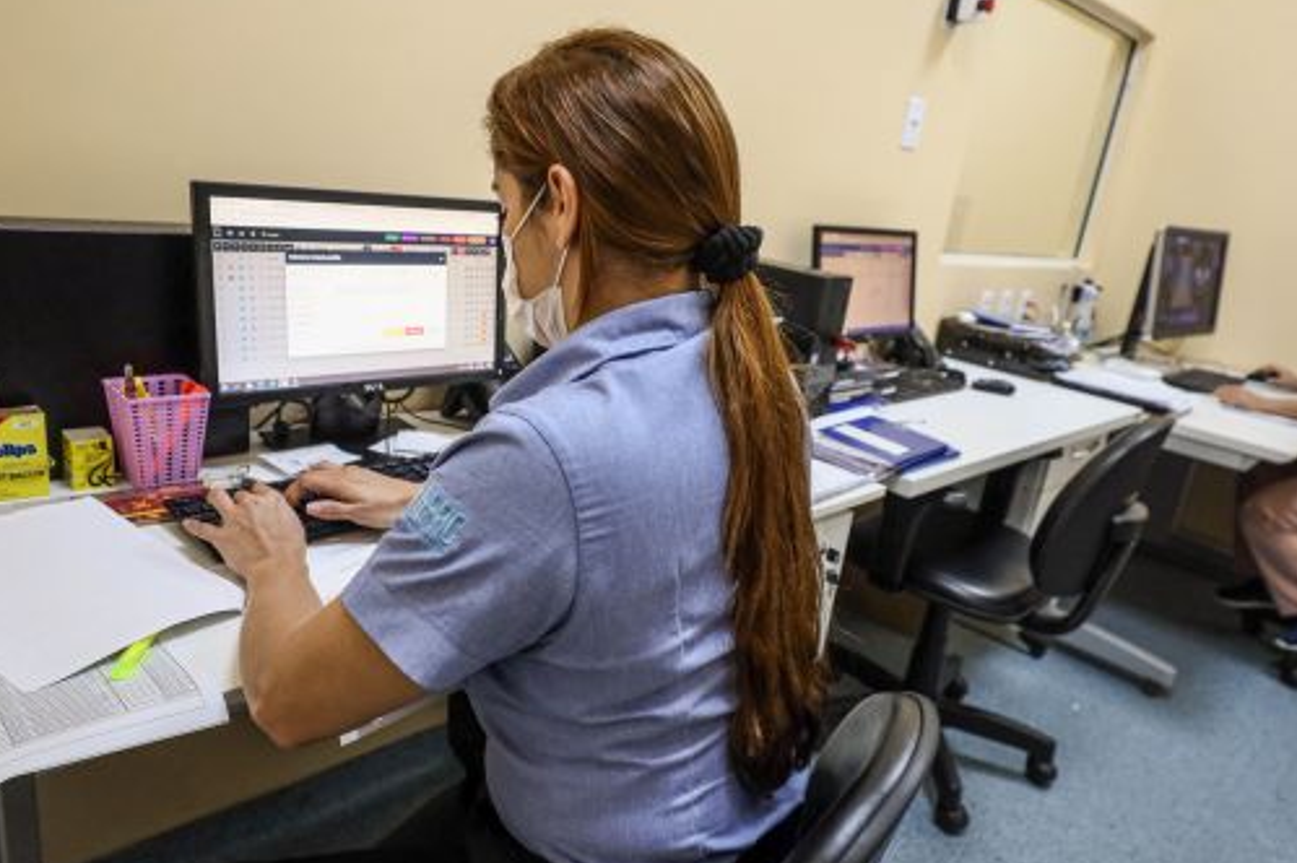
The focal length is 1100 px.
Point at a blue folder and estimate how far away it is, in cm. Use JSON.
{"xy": [879, 445], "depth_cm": 185.7}
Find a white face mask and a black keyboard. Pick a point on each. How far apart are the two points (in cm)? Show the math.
White face mask: at (541, 305), depth ≈ 107.6 cm
Black keyboard: at (211, 515), depth ≈ 122.9 cm
Gap across the image ≈ 44.2 cm
Depth gap = 122.9 - 107.6 = 15.3 cm
Straight-line distance = √(gap across the image² + depth gap²) = √(44.2² + 15.3²) = 46.8 cm
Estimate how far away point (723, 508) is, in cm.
88.8
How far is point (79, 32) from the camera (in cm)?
130.1
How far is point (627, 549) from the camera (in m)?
0.85
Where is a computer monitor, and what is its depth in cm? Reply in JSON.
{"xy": [344, 289], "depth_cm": 146.2}
